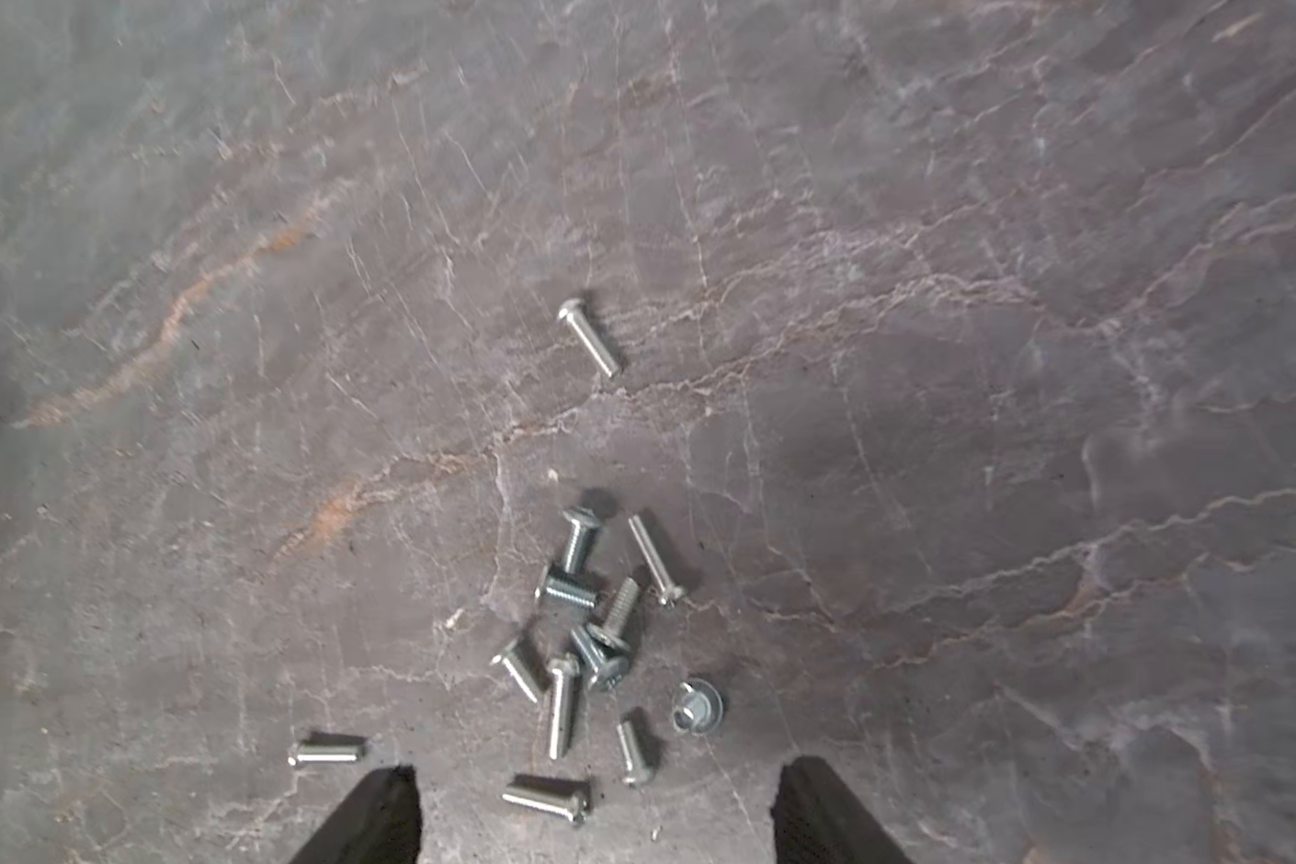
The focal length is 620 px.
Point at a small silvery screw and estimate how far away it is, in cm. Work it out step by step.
Position in the image: (574, 313)
Edges: (566, 301), (610, 379)
Span in the image = √((610 - 566)² + (379 - 301)²) = 90 px
Actual span ≈ 2.4 cm
Depth = focal length × actual span / span in the image = 620 × 2.4 / 90 = 16.5 cm
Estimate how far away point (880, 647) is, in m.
0.136
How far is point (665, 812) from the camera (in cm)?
14.7
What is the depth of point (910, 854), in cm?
12.8
